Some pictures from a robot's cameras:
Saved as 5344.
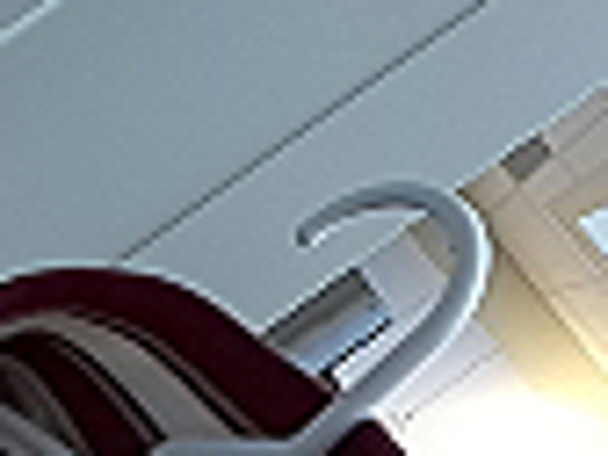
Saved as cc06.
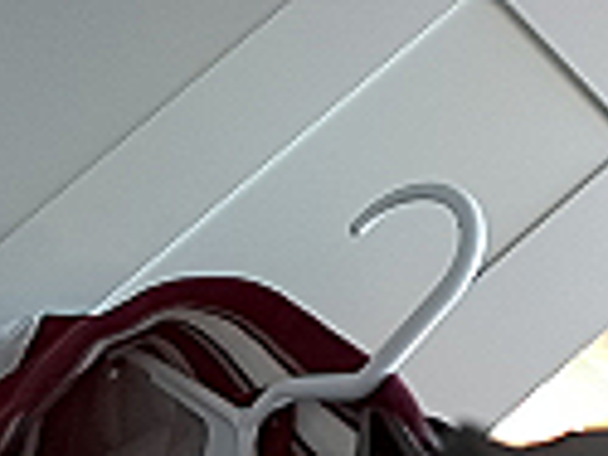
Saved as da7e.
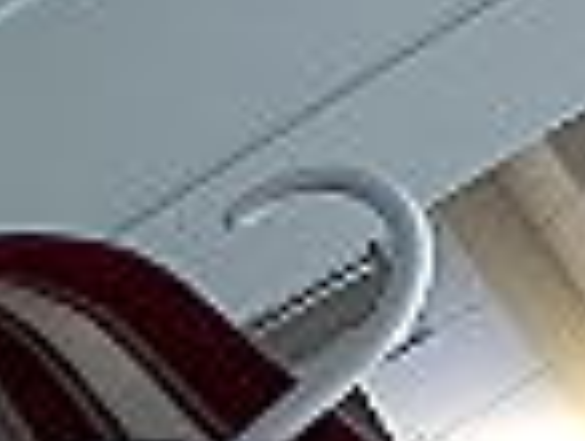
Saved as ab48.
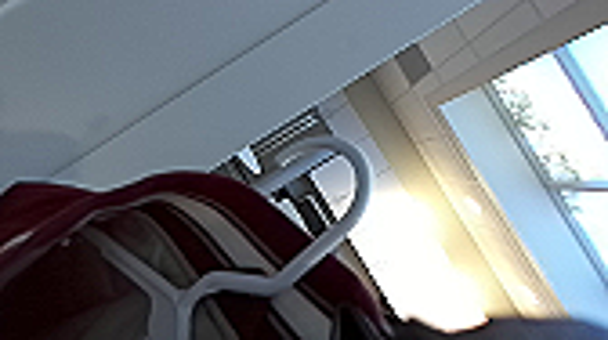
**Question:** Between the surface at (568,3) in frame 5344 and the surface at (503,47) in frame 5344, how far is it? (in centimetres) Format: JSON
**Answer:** {"answer_cm": 5.8}

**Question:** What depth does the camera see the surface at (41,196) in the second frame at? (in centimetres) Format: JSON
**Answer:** {"answer_cm": 40.8}

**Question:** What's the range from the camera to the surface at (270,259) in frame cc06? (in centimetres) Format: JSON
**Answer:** {"answer_cm": 40.2}

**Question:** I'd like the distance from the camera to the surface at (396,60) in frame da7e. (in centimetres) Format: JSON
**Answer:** {"answer_cm": 55.6}

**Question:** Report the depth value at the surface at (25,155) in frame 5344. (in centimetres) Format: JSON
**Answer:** {"answer_cm": 49.6}

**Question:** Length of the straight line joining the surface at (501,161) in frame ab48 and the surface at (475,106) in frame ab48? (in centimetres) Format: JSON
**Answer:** {"answer_cm": 60.0}

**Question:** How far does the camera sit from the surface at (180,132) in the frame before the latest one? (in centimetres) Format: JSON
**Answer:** {"answer_cm": 56.1}

